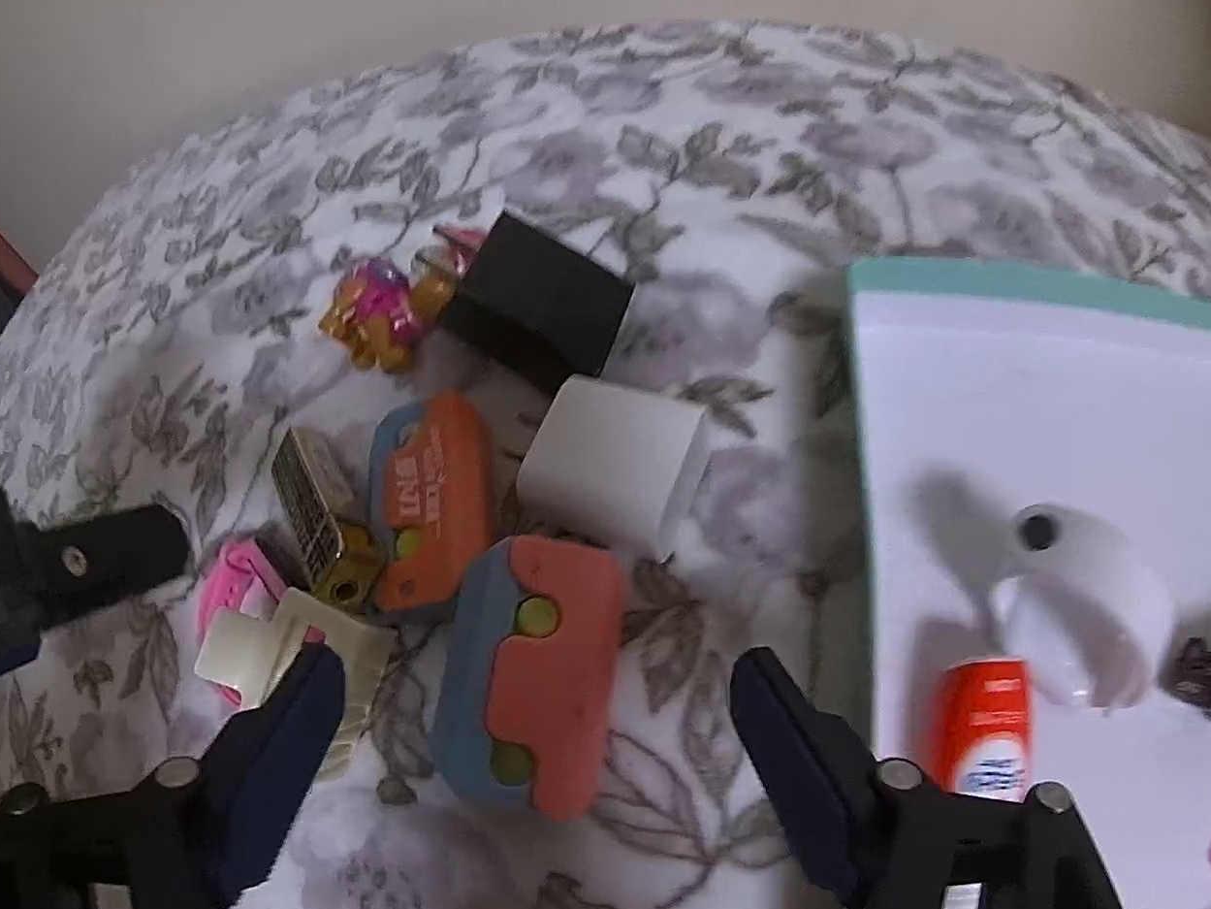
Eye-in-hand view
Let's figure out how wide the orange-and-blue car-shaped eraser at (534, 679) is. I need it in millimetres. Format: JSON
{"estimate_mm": 41}
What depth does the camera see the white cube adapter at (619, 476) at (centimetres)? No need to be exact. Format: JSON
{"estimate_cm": 15}
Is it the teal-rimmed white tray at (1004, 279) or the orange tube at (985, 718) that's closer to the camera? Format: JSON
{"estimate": "orange tube"}
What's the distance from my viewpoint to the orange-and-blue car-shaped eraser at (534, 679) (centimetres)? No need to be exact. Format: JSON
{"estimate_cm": 14}
